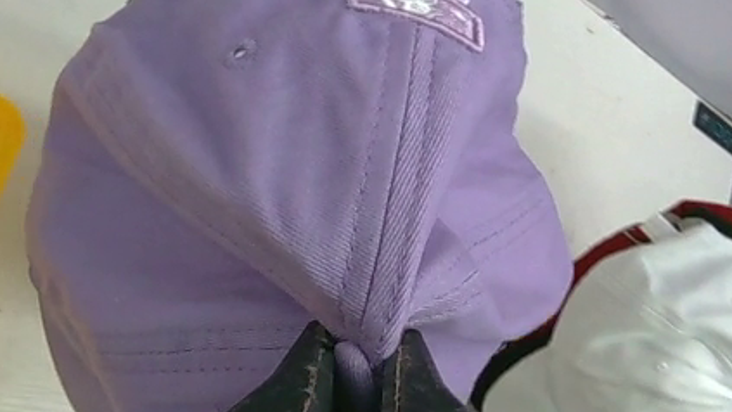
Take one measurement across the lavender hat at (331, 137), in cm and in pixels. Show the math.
Actual span ≈ 12.8 cm
Edge pixels: (34, 189), (515, 106)
Apparent span = sqrt((515 - 34)^2 + (189 - 106)^2) = 488 px
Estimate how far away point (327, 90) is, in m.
0.158
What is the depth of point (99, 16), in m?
0.438
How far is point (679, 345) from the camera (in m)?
0.434
